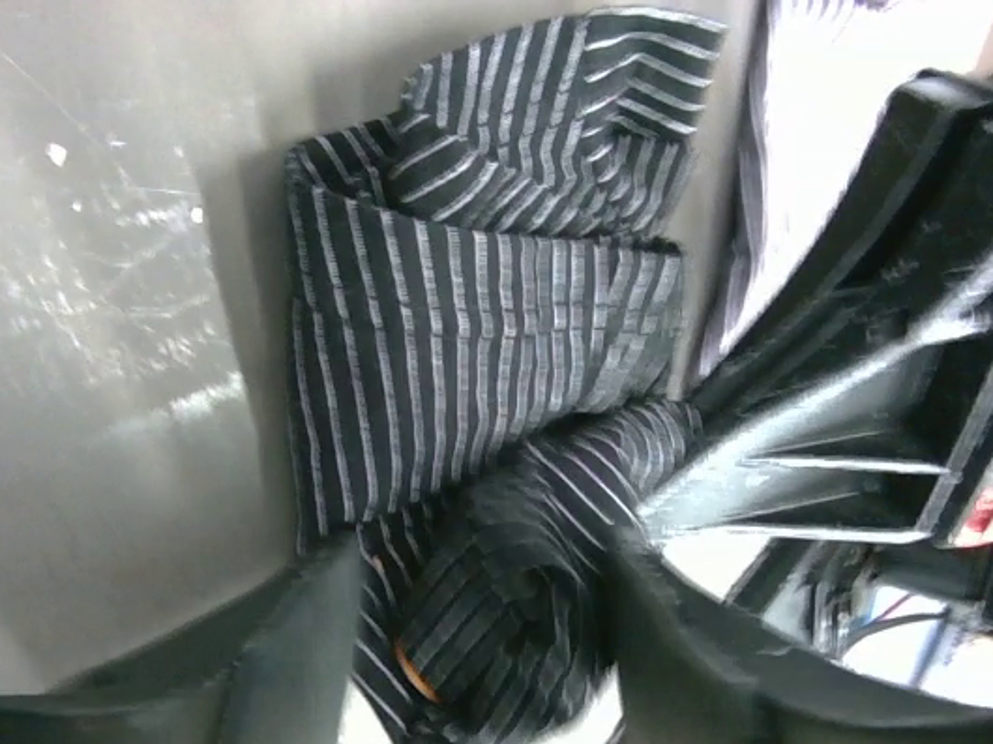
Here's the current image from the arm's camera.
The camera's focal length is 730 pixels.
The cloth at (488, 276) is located 5.4 cm from the end effector's fingertips.
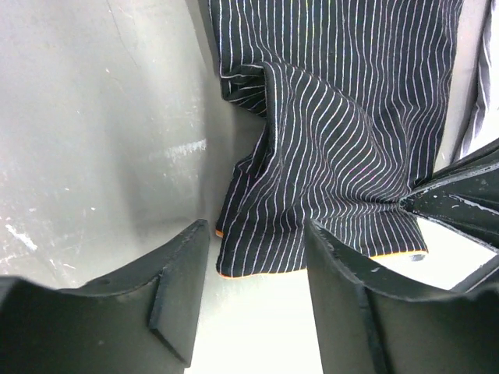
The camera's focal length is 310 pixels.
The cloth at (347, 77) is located 10.2 cm from the end effector's fingertips.
